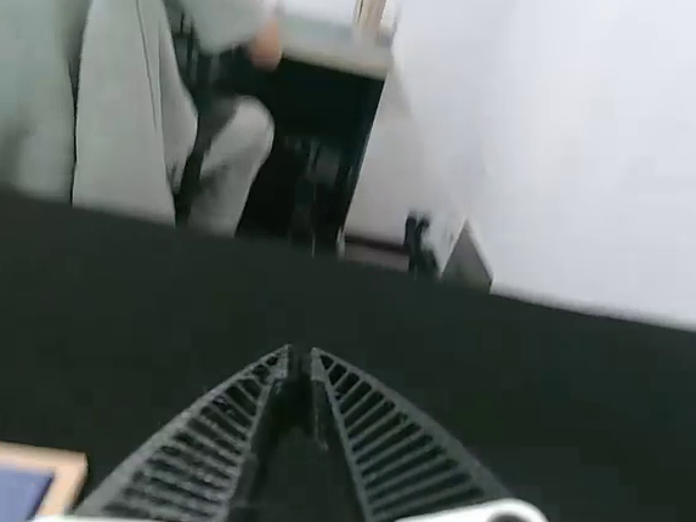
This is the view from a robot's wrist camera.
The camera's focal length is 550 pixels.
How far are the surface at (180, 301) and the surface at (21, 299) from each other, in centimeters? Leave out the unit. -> 10.6
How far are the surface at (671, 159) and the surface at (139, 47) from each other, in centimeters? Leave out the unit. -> 88.7
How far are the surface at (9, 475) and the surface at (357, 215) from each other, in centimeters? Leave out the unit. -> 183.1
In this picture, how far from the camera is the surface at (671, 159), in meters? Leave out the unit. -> 0.987
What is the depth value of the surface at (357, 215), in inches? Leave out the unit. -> 81.5
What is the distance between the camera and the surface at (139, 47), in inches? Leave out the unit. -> 27.3
